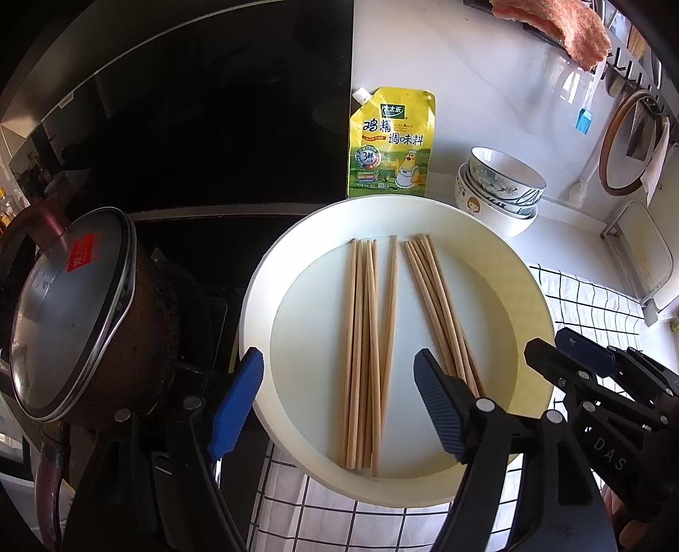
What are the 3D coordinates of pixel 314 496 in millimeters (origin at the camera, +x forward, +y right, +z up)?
(175, -22, -189)

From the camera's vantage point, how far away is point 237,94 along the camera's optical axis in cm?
21.9

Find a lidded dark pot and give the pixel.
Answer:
[72,314]

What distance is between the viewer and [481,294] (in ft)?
0.89

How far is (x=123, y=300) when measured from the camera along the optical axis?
0.377ft

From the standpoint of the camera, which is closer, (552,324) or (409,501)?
(409,501)

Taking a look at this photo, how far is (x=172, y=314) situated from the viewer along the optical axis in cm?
18.7

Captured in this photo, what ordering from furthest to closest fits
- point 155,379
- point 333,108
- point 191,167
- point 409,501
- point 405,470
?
point 191,167
point 333,108
point 405,470
point 155,379
point 409,501

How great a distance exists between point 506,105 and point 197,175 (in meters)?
0.47

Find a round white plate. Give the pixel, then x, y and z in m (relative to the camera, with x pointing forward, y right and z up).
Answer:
(538, 297), at (0.211, 0.205, -0.013)

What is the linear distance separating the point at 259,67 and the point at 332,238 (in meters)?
0.21

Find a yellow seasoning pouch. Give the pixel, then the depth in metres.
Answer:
(390, 145), 0.330 metres

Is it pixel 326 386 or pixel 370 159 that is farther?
pixel 370 159

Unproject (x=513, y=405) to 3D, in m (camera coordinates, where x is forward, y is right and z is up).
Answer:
(0.197, 0.174, -0.120)

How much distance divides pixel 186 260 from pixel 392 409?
1.022 ft

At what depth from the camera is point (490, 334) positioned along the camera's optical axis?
24.3 centimetres

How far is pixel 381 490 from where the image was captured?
5.58 inches

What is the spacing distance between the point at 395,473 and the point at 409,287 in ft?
0.61

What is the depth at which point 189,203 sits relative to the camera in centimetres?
35.7

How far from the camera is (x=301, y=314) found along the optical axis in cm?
25.2
